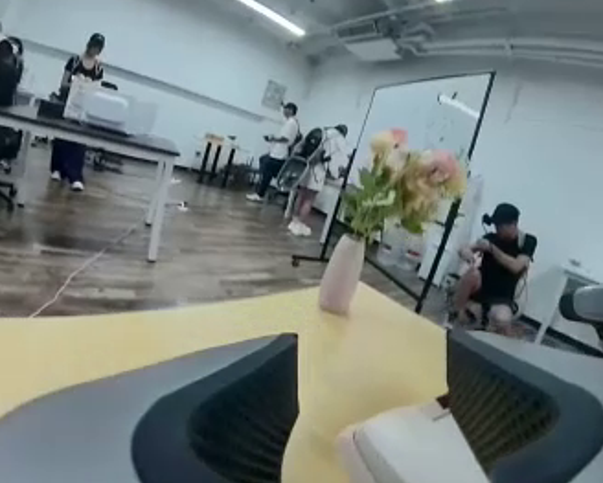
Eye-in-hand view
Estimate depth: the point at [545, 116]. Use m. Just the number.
2.070

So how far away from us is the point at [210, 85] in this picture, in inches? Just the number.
196.5

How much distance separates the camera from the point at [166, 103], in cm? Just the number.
480.0

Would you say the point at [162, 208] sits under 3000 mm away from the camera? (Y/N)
Y

